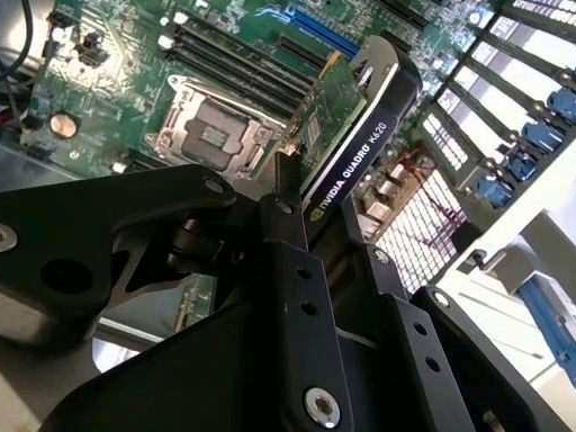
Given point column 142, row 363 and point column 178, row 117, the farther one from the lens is point column 178, row 117.
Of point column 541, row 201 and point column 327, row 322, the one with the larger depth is point column 541, row 201.
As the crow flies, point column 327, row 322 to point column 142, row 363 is 32 mm.
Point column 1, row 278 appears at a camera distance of 61 mm.
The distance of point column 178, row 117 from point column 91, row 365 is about 315 mm.
